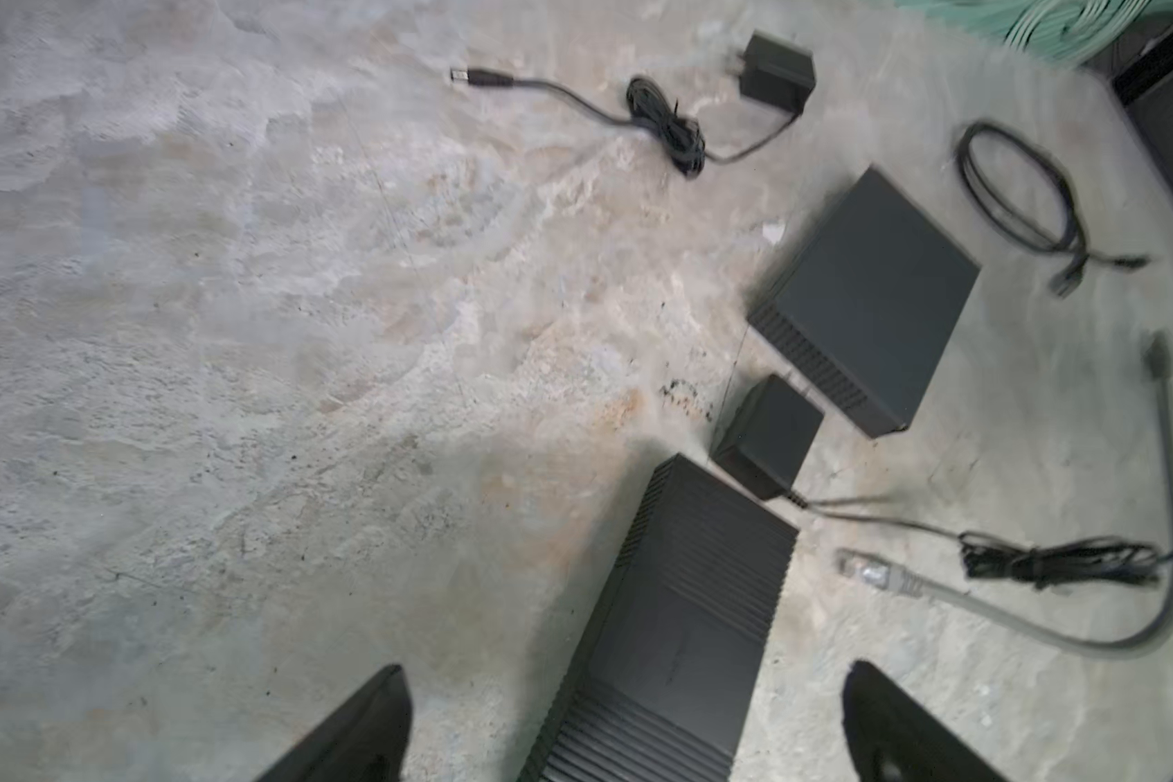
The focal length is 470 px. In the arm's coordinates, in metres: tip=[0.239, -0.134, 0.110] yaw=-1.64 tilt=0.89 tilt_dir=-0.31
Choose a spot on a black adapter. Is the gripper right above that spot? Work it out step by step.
Black adapter: pixel (776, 79)
Going straight down, the gripper lands at: (545, 654)
Error right in the picture ≈ 0.143 m
Error up in the picture ≈ 0.348 m
Picture right, in the arm's axes = (cos(yaw), sin(yaw)) = (cos(-1.64), sin(-1.64)) = (-0.069, -0.998)
Picture up, in the arm's axes = (-sin(yaw), cos(yaw)) = (0.998, -0.069)
Move = error right * picture right + error up * picture up = 0.143 * (-0.069, -0.998) + 0.348 * (0.998, -0.069) = (0.337, -0.167) m
New position = tip + move = (0.239, -0.134) + (0.337, -0.167) = (0.576, -0.301) m
Length of the move = sqrt(0.337^2 + (-0.167)^2) = 0.376 m
Lined up (within 0.02 m)? 0.376 >= 0.02, so no
